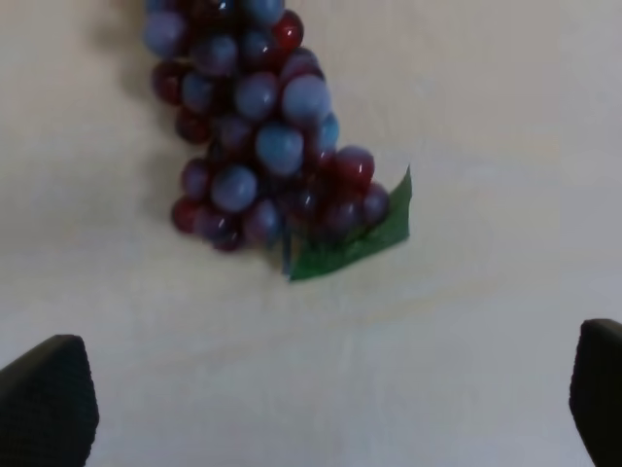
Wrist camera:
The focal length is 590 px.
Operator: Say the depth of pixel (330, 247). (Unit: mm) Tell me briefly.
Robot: Estimated at 252 millimeters.
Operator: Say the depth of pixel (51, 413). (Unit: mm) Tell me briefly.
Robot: Estimated at 103 millimeters.
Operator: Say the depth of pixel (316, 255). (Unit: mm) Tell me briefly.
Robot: Estimated at 256 millimeters.
